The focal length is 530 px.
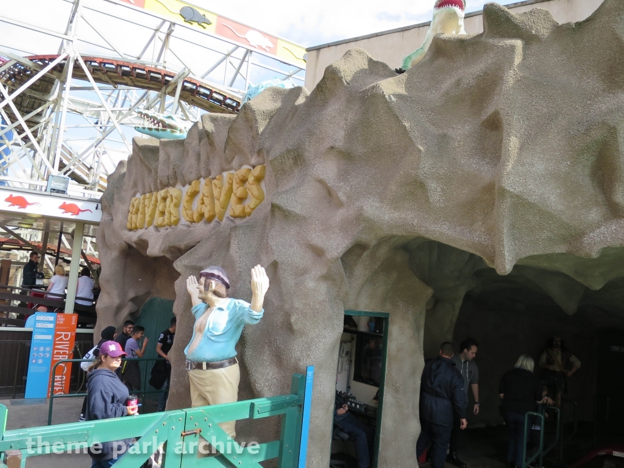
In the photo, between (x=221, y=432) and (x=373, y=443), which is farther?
(x=373, y=443)

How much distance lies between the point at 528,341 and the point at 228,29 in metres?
14.5

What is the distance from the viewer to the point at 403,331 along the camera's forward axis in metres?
5.75

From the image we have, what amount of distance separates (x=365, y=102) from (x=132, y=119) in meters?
16.6

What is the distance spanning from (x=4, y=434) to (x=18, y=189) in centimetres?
837

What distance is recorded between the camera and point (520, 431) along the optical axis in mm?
5973

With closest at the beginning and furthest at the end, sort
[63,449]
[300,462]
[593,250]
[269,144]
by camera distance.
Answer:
[63,449], [593,250], [300,462], [269,144]

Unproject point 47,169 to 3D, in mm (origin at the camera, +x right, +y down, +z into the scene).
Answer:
(-7568, -1842, 15133)

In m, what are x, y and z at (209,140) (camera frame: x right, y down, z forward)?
(-1.36, -1.24, 6.98)

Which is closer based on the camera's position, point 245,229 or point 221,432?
point 221,432

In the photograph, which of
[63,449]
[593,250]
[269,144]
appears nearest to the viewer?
[63,449]

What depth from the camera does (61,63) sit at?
1587cm

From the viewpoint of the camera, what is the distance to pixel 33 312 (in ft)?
34.4

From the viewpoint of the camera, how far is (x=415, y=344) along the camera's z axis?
230 inches

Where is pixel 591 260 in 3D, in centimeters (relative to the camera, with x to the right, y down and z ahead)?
(233, 22, 440)

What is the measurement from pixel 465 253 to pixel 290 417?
2.71 metres

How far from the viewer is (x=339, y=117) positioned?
491 centimetres

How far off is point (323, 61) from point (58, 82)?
33.1ft

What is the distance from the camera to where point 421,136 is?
168 inches

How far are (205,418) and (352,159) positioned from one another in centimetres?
256

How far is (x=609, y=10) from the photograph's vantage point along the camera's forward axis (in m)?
3.57

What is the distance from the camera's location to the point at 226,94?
17.8 m
